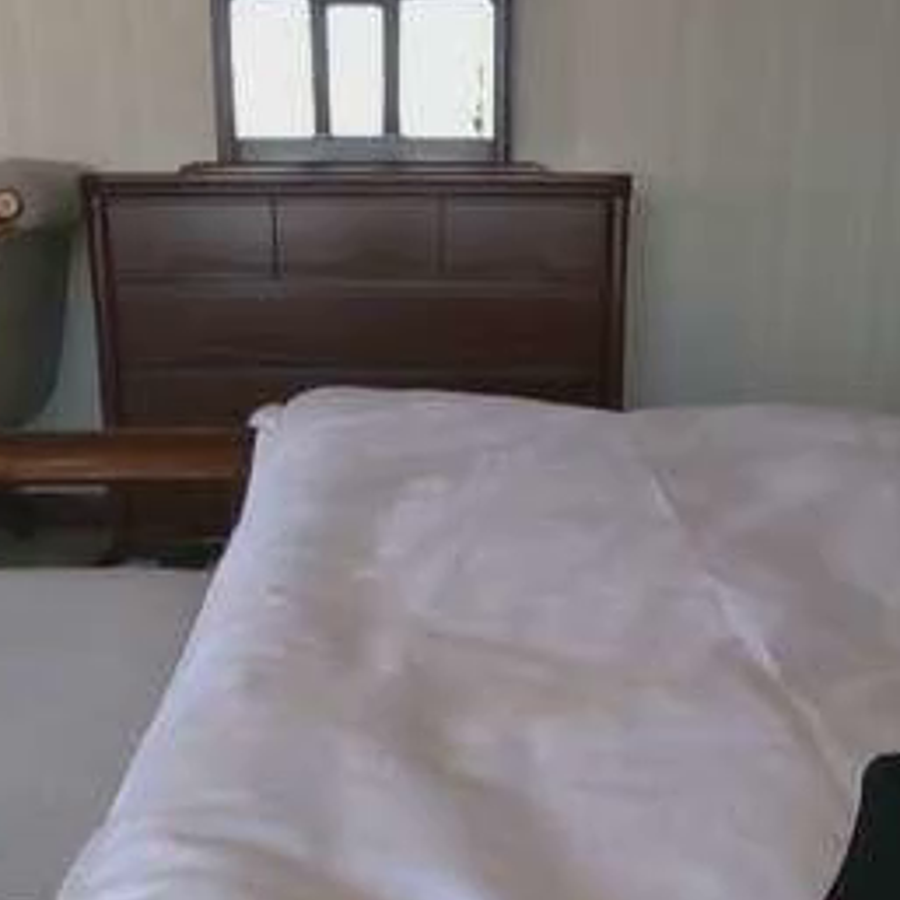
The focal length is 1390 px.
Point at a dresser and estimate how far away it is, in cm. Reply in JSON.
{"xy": [257, 288], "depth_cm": 288.6}
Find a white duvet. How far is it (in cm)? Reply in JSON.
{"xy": [537, 691], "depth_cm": 67.3}
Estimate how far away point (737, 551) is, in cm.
88.8
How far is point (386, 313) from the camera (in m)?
2.912
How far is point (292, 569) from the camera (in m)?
0.914
